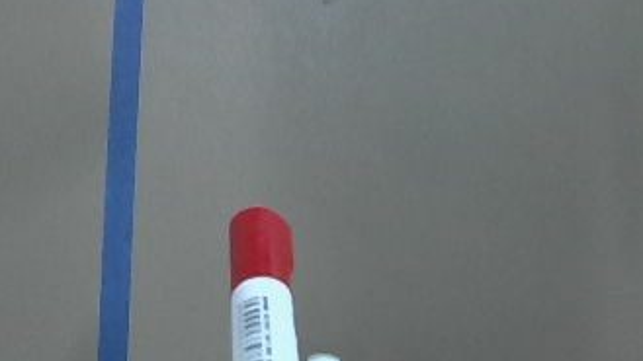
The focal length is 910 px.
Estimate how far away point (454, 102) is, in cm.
35.3
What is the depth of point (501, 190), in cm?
35.5
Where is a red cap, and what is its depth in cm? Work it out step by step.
Pixel: (262, 250)
Opposite edges: (232, 248), (292, 245)
Size in the image = sqrt((292 - 232)^2 + (248 - 245)^2) = 60 px
Actual size ≈ 1.5 cm
Depth = focal length * actual size / size in the image = 910 * 1.5 / 60 = 22.8 cm
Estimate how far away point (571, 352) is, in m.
0.355
